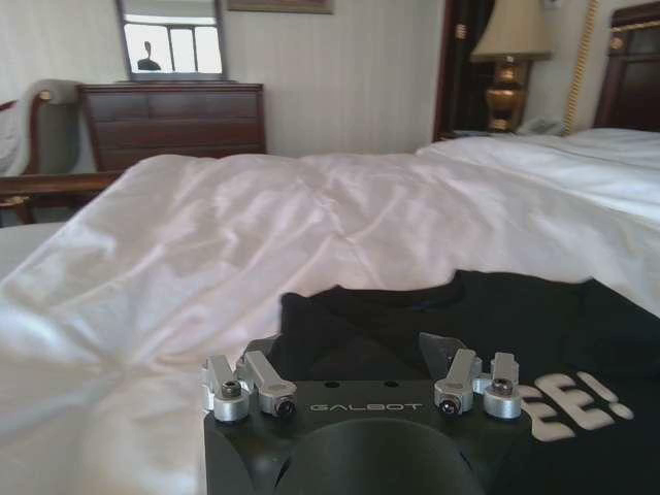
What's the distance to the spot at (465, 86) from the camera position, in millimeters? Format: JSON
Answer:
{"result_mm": 3465}
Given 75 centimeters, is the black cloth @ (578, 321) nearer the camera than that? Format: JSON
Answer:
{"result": true}
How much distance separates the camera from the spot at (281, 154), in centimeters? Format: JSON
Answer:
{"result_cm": 346.3}
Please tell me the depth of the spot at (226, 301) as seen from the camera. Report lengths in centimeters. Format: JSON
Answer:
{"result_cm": 49.2}
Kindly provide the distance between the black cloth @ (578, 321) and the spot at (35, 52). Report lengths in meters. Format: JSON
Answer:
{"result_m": 3.583}
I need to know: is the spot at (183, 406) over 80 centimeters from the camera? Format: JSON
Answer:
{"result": false}
